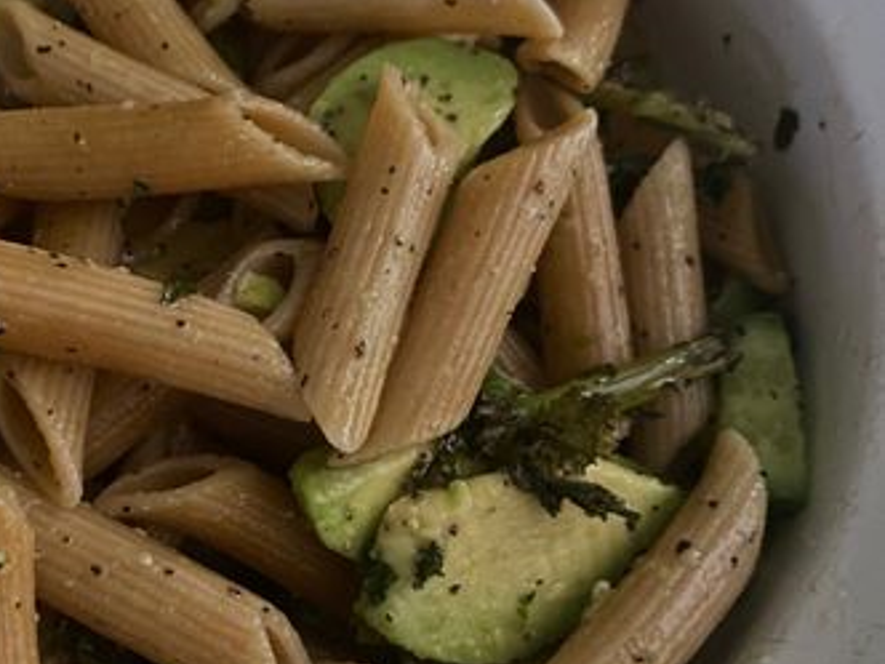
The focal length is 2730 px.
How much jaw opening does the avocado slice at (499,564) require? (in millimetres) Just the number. 19
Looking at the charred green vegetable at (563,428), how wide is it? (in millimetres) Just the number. 14
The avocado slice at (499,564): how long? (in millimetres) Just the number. 35
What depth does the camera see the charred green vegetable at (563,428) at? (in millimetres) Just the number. 282
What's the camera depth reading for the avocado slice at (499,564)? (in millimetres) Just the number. 279
